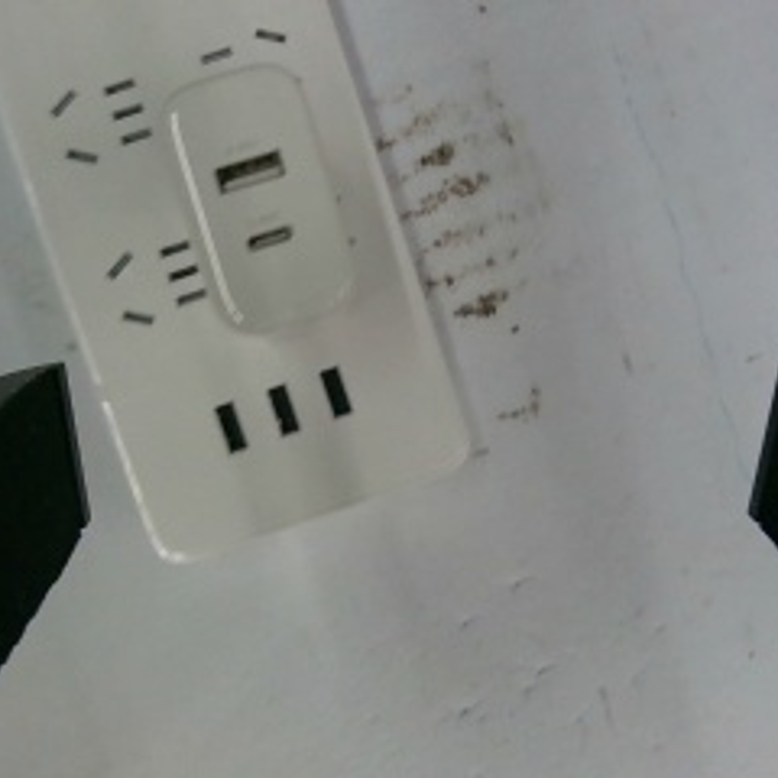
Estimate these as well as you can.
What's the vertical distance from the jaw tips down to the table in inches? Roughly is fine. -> 4 in
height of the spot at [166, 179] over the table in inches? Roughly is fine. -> 1 in
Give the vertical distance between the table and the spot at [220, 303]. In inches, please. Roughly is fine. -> 1 in
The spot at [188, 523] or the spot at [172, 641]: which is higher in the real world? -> the spot at [188, 523]
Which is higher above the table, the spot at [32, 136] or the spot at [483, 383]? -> the spot at [32, 136]
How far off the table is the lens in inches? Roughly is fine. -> 8 in
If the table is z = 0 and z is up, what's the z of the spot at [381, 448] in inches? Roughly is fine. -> 1 in
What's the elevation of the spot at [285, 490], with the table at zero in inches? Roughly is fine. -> 1 in
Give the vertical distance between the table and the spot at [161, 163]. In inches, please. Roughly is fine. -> 1 in
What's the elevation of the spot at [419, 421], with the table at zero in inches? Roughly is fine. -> 1 in
